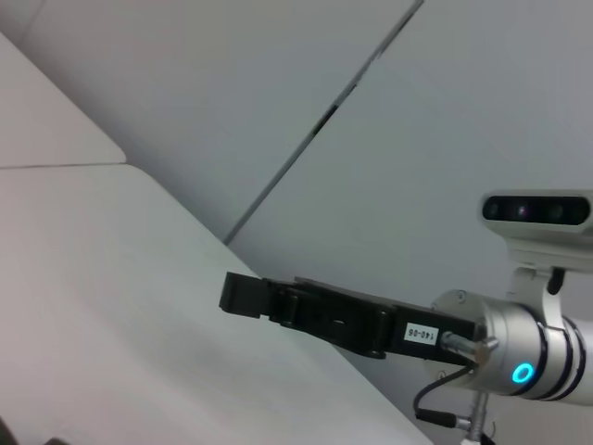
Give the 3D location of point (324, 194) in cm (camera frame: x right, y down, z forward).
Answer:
(4.1, -3.8, 66.4)

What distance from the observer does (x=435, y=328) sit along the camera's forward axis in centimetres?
32.2

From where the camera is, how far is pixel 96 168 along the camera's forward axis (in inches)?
23.76

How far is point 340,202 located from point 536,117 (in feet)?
0.737

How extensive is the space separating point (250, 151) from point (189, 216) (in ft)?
0.354

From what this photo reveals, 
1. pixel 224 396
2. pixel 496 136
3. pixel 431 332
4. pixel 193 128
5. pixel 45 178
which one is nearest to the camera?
pixel 431 332

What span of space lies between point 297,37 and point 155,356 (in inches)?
15.72

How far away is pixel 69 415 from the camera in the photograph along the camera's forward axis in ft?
1.084

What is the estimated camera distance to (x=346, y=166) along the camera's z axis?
65.2 centimetres

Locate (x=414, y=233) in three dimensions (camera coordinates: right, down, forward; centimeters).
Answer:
(14.1, 0.8, 64.3)

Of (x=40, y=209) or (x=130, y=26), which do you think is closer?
(x=40, y=209)

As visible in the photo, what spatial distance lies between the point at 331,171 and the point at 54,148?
11.75 inches

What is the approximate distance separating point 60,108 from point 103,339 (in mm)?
370

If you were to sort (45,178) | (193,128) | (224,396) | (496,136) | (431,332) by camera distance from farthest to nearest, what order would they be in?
(193,128) > (496,136) > (45,178) > (224,396) > (431,332)

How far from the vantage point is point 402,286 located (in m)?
0.657

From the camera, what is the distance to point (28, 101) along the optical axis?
623 millimetres

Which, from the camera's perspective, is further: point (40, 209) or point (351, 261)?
point (351, 261)

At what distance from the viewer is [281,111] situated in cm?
66.5

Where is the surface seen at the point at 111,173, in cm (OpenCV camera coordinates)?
(-19.4, -5.7, 61.7)

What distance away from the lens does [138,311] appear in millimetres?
453

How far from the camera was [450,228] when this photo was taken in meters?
0.632

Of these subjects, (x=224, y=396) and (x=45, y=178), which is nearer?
(x=224, y=396)

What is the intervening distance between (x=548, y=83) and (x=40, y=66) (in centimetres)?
61.7
